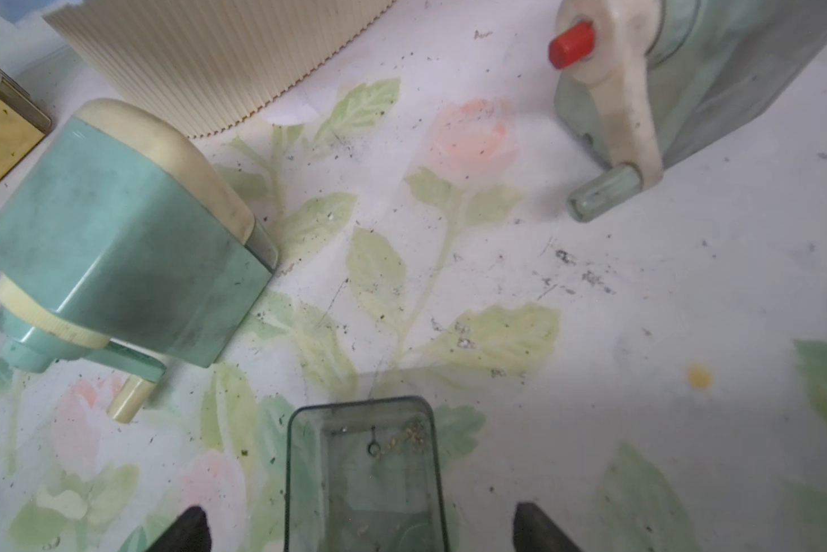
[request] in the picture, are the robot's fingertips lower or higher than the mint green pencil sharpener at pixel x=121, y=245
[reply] lower
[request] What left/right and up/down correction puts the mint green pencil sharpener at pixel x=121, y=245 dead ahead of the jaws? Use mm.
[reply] 70 mm left, 53 mm up
